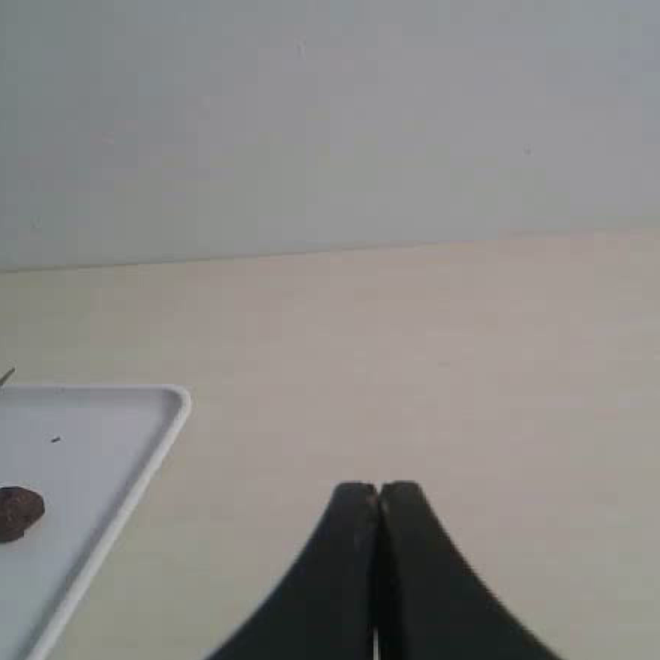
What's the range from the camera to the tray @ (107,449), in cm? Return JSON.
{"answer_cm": 46.2}
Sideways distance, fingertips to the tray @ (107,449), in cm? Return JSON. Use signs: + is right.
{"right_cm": -16.3}
